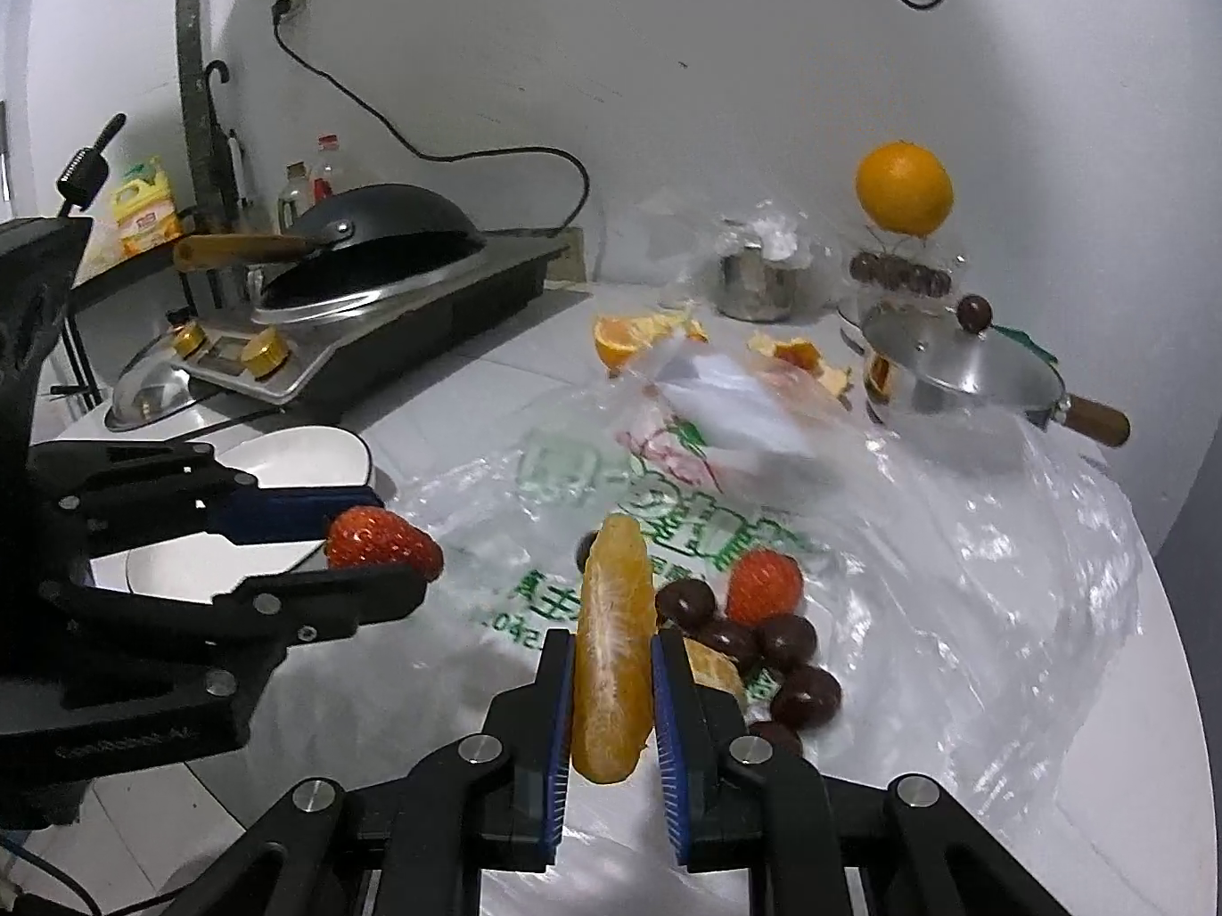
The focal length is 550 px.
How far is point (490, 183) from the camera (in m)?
0.683
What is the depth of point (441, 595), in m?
0.266
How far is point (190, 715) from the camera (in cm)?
7.7
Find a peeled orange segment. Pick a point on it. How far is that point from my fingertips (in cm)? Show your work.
Where the fingertips would meet: pixel (615, 650), depth ≈ 12.9 cm
Peeled orange segment: pixel (609, 630), depth ≈ 11.2 cm
Ahead = object depth − fingertip depth = 11.2 − 12.9 = -1.7 cm
Right of the fingertips ≈ -0.1 cm
Down from the fingertips ≈ -0.9 cm
Total distance = √(ahead² + right² + down²) = √((-1.7)² + (-0.1)² + (-0.9)²) = 1.9 cm
